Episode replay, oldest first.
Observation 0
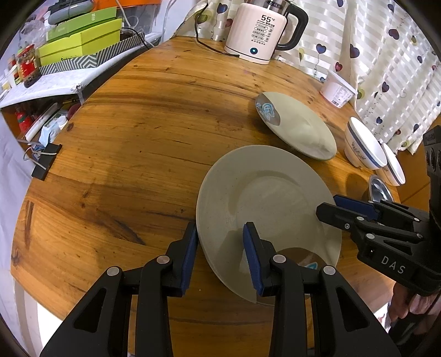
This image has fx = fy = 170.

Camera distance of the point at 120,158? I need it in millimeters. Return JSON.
{"result_mm": 150}

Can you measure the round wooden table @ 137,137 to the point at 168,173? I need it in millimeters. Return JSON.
{"result_mm": 60}

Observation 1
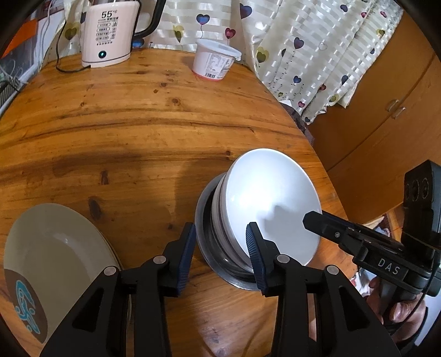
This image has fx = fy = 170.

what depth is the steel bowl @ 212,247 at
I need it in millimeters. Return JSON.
{"result_mm": 128}

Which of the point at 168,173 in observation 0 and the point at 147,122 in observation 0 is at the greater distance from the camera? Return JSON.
{"result": "point at 147,122 in observation 0"}

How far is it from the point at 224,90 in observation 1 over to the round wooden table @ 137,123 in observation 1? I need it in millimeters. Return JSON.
{"result_mm": 235}

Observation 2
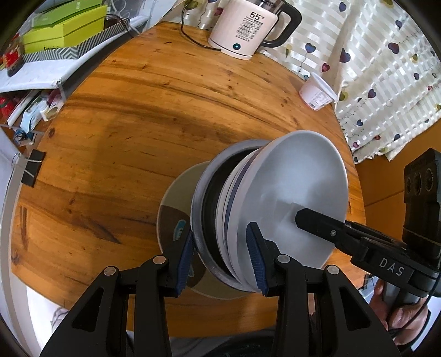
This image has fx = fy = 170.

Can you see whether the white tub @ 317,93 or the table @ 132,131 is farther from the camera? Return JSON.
{"result": "white tub"}

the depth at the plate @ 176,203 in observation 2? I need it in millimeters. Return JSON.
{"result_mm": 154}

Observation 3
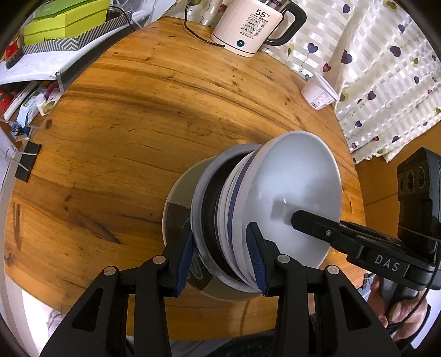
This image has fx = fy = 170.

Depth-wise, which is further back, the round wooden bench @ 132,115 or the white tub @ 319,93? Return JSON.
{"result": "white tub"}

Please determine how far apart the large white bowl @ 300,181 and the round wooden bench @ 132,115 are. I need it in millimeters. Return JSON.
{"result_mm": 206}

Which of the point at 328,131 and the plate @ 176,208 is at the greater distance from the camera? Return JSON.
{"result": "point at 328,131"}

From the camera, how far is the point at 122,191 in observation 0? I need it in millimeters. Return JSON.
{"result_mm": 135}

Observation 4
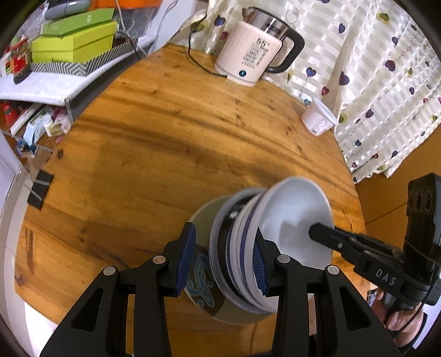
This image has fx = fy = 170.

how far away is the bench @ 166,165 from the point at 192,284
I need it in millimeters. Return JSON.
{"result_mm": 150}

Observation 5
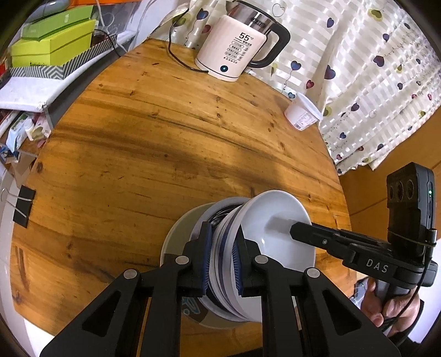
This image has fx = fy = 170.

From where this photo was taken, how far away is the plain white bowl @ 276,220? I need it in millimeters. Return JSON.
{"result_mm": 163}

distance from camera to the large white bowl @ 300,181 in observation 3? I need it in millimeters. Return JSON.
{"result_mm": 140}

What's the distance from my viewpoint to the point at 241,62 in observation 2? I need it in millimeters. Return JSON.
{"result_mm": 376}

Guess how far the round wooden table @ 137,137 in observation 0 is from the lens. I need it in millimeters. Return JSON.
{"result_mm": 166}

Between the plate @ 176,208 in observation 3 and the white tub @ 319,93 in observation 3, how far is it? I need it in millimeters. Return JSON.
{"result_mm": 501}

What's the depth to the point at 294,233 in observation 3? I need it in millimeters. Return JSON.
{"result_mm": 152}

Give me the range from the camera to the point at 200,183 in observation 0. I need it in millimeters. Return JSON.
{"result_mm": 158}

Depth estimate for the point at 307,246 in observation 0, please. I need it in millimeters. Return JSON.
{"result_mm": 138}

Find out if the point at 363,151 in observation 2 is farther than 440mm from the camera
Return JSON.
{"result": true}

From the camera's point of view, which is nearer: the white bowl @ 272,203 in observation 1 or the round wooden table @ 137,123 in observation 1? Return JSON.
{"result": "white bowl"}

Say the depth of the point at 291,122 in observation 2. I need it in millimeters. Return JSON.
{"result_mm": 347}

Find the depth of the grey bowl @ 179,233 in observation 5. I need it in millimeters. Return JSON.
{"result_mm": 160}

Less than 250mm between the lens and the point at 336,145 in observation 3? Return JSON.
{"result": false}

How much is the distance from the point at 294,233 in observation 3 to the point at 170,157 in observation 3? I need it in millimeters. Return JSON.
{"result_mm": 157}

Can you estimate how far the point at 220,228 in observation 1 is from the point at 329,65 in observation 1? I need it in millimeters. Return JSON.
{"result_mm": 958}

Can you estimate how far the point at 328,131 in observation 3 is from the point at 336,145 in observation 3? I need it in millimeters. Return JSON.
{"result_mm": 51}

